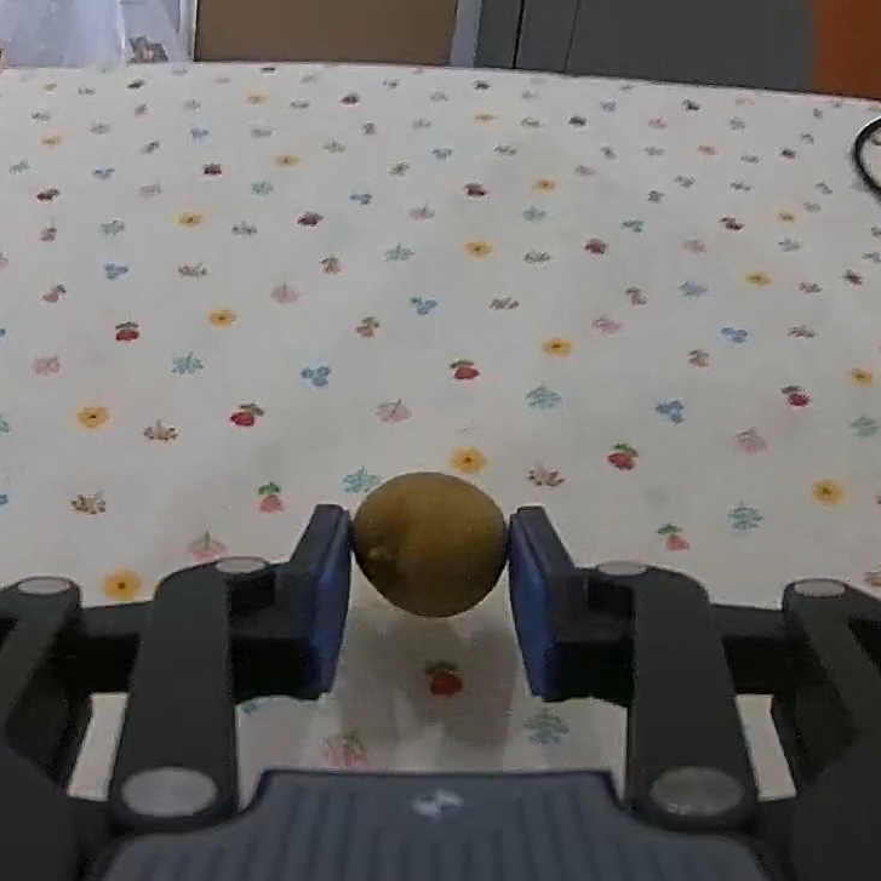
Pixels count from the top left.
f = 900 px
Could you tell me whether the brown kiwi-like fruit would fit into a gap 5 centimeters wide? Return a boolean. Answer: True
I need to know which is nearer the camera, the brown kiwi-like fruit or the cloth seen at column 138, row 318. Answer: brown kiwi-like fruit
